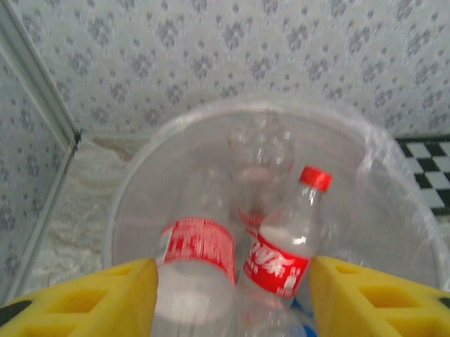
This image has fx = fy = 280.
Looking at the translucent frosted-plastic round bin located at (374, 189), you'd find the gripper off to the left in this shot.
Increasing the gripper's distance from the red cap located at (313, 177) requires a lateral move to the left.
